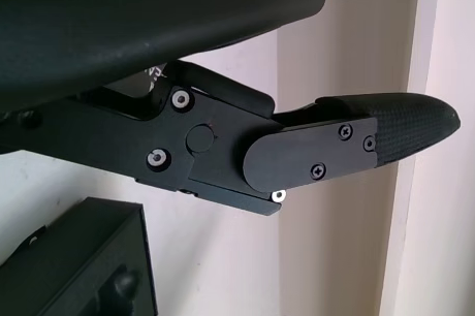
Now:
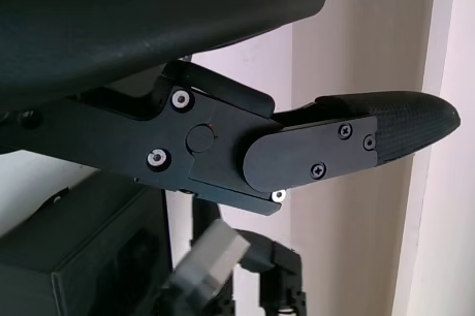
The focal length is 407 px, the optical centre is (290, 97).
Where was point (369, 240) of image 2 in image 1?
[357, 237]
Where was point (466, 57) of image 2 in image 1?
[451, 54]
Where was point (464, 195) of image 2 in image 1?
[450, 189]
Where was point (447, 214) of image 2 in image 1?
[434, 208]
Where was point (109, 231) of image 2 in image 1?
[88, 273]
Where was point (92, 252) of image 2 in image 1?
[70, 297]
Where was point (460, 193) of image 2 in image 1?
[446, 188]
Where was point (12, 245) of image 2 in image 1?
out of view
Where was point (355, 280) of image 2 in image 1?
[344, 275]
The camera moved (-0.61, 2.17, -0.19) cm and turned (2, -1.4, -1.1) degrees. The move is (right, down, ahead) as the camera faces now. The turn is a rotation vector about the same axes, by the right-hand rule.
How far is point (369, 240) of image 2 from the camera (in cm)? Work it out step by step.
Same point in image 1: (357, 237)
Lens distortion: small
With the camera's turn undone = (357, 237) rotated by (-2, 1.4, 1.1) degrees = (365, 255)
Parallax in y = 255 − 240 = 15 px
Pixels from centre = 255 − 97 = 158 px
Depth = (focal length × move down − pixels from centre × move ahead) ÷ parallax = (407 × 2.17 − 158 × (-0.19)) ÷ 15 = (883.19 − (-30.02)) ÷ 15 = 913.21 ÷ 15 = 60.9 cm
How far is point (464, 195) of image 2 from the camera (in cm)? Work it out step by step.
Same point in image 1: (450, 189)
Lens distortion: small
With the camera's turn undone = (450, 189) rotated by (-2, 1.4, 1.1) degrees = (461, 208)
Parallax in y = 208 − 195 = 13 px
Pixels from centre = 208 − 97 = 111 px
Depth = (focal length × move down − pixels from centre × move ahead) ÷ parallax = (407 × 2.17 − 111 × (-0.19)) ÷ 13 = (883.19 − (-21.09)) ÷ 13 = 904.28 ÷ 13 = 69.6 cm
